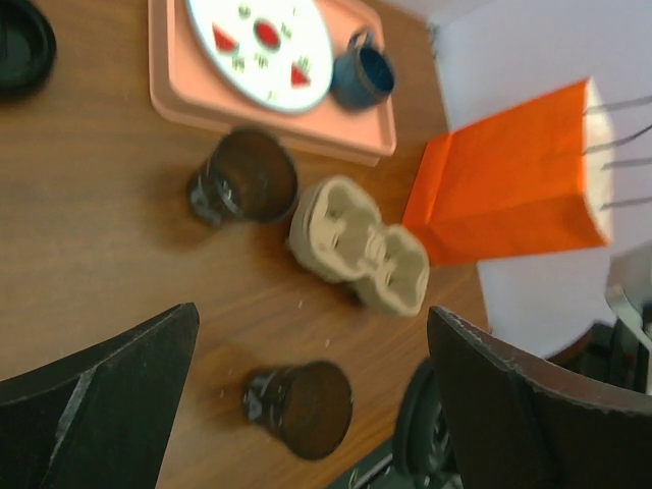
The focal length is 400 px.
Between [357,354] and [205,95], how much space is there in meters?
0.369

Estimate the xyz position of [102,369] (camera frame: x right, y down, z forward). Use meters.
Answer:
(-0.050, 0.026, 0.086)

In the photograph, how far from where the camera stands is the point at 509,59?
2.549 feet

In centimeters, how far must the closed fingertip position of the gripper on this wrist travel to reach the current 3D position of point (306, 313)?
34.6

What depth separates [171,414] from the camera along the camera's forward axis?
4.84 inches

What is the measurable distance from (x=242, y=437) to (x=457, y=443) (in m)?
0.352

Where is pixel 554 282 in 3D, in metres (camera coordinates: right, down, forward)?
(0.431, 0.068, 0.765)

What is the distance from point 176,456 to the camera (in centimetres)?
36.1

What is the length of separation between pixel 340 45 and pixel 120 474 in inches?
23.65

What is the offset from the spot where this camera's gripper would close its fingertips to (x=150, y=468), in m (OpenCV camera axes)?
(-0.042, 0.037, -0.040)

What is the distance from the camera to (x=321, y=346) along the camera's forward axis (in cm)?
49.8

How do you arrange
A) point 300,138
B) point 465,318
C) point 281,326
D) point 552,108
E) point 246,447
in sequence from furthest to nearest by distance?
point 465,318
point 552,108
point 300,138
point 281,326
point 246,447

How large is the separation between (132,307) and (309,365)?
0.551 feet

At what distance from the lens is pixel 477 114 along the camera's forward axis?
32.81 inches

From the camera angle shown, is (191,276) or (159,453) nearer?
(159,453)

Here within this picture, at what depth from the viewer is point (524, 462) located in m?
0.075

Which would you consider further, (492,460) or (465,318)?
(465,318)

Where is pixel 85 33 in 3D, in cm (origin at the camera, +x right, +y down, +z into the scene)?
(-22.5, -19.5, 35.7)

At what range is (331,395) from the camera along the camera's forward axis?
15.77 inches

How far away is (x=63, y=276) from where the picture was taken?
321 millimetres

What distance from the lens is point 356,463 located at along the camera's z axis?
20.13 inches

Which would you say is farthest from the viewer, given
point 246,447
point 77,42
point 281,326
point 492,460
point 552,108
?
point 552,108

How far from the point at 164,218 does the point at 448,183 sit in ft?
1.399

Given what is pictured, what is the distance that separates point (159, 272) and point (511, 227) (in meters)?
0.450

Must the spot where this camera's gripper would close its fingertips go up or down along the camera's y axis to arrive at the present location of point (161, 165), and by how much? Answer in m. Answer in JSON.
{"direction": "up", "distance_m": 0.105}

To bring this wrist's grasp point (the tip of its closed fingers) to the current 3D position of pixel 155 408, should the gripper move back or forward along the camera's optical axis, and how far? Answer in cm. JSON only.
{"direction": "back", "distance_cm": 3.7}

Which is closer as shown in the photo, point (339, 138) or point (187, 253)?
point (187, 253)
